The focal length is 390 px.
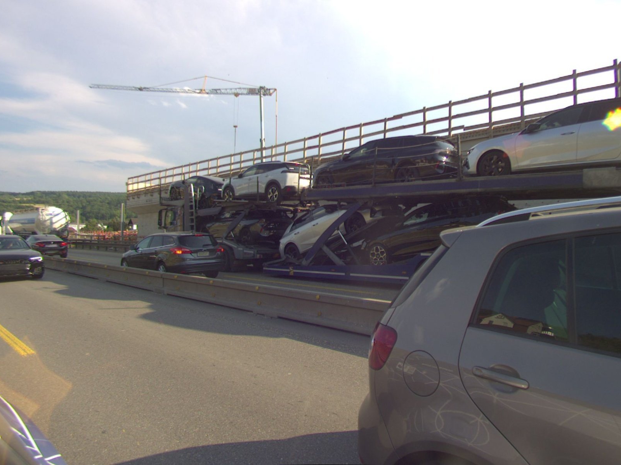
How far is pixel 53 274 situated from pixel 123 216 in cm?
3013

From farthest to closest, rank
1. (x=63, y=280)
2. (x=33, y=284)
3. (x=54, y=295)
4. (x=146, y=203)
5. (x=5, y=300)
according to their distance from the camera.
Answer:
(x=146, y=203) → (x=63, y=280) → (x=33, y=284) → (x=54, y=295) → (x=5, y=300)

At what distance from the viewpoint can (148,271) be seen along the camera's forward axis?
10203 mm

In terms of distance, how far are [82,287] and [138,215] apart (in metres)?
29.4

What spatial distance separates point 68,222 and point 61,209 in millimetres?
1270

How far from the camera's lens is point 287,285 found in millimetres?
10896

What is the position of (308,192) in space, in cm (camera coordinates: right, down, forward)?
(-6, -130, 1273)

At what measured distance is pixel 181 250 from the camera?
10.8 metres

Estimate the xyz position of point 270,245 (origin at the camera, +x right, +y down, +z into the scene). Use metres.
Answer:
(-1.47, 0.48, 14.47)

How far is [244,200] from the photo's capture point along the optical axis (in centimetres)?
1499

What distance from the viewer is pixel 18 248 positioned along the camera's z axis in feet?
45.4

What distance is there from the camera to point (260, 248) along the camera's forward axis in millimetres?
13314

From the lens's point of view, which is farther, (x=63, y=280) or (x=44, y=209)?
(x=44, y=209)

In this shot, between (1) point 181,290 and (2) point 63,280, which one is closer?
(1) point 181,290

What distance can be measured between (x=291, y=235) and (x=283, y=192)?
1.87m

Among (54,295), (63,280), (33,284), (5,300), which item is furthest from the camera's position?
(63,280)

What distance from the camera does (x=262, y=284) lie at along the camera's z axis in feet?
36.4

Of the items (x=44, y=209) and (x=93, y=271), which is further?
(x=44, y=209)

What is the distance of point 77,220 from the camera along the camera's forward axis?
53.3 metres

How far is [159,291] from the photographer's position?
9592 millimetres

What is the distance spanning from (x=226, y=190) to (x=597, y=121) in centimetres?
1234

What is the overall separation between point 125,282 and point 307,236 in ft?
17.4

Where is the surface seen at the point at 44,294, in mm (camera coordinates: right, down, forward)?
(-6672, 1506, 10046)
